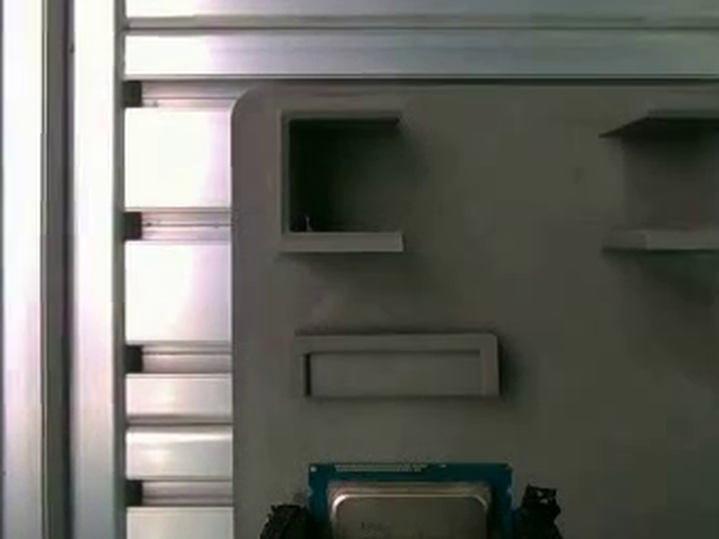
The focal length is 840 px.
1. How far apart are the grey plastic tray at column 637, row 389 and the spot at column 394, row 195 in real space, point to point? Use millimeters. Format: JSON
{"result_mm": 92}
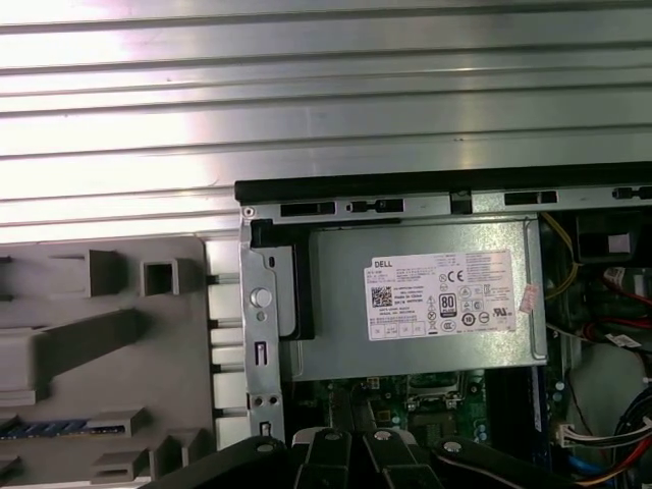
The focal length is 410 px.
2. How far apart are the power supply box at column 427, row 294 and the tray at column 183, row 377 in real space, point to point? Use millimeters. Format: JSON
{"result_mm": 248}
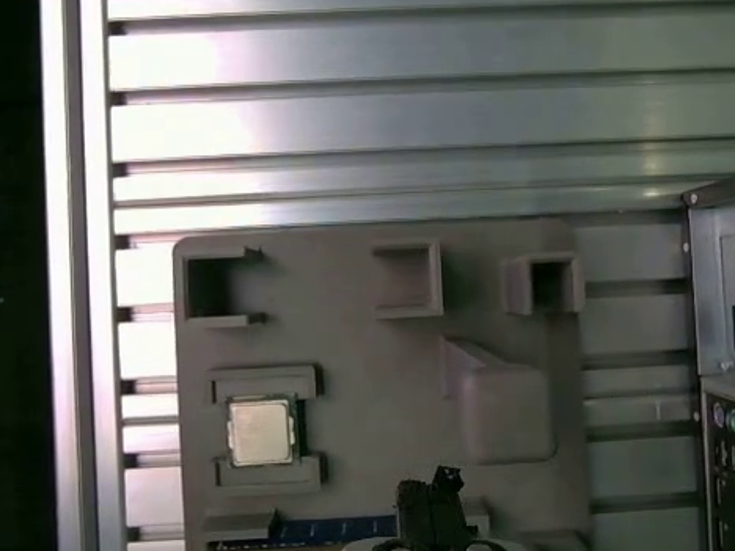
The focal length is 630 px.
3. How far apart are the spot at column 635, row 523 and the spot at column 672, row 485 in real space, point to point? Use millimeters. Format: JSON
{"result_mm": 30}
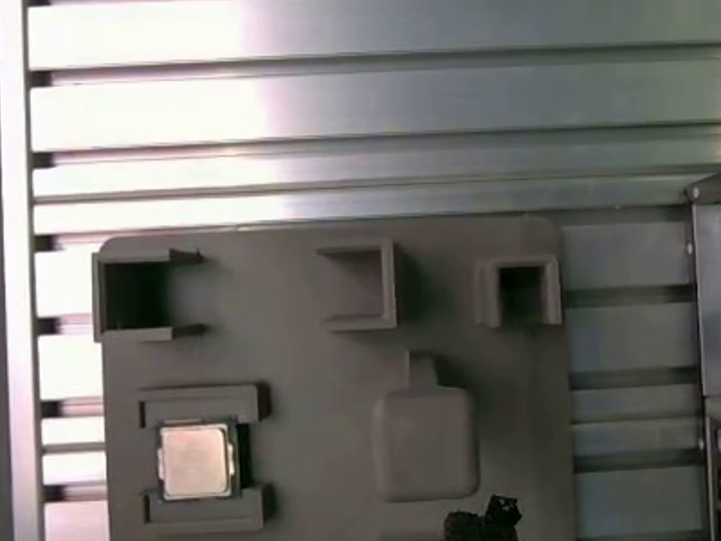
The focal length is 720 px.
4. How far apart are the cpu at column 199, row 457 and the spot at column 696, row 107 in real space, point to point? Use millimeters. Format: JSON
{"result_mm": 288}
